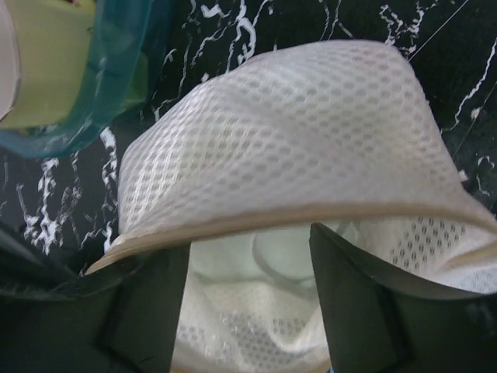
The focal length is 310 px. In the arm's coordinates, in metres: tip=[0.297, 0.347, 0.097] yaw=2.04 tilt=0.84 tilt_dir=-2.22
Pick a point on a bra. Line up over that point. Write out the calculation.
Bra: pixel (268, 252)
Spot straight below the gripper: (298, 202)
Error right in the image ≈ -0.005 m
Error up in the image ≈ -0.025 m
Image right, in the arm's axes = (cos(yaw), sin(yaw)) = (cos(2.04), sin(2.04)) = (-0.452, 0.892)
Image up, in the arm's axes = (-sin(yaw), cos(yaw)) = (-0.892, -0.452)
Move = error right · image right + error up · image up = -0.005 · (-0.452, 0.892) + (-0.025) · (-0.892, -0.452) = (0.025, 0.007) m
New position = tip + move = (0.297, 0.347) + (0.025, 0.007) = (0.322, 0.354) m
Distance to move = √(0.025² + 0.007²) = 0.026 m
Already lined up (within 0.02 m)? 0.026 ≥ 0.02, so no
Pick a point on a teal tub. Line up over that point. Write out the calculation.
Teal tub: pixel (116, 85)
Spot straight below the gripper: (298, 202)
Error right in the image ≈ -0.091 m
Error up in the image ≈ 0.077 m
Image right, in the arm's axes = (cos(yaw), sin(yaw)) = (cos(2.04), sin(2.04)) = (-0.452, 0.892)
Image up, in the arm's axes = (-sin(yaw), cos(yaw)) = (-0.892, -0.452)
Move = error right · image right + error up · image up = -0.091 · (-0.452, 0.892) + 0.077 · (-0.892, -0.452) = (-0.028, -0.116) m
New position = tip + move = (0.297, 0.347) + (-0.028, -0.116) = (0.269, 0.231) m
Distance to move = √((-0.028)² + (-0.116)²) = 0.119 m
Already lined up (within 0.02 m)? 0.119 ≥ 0.02, so no
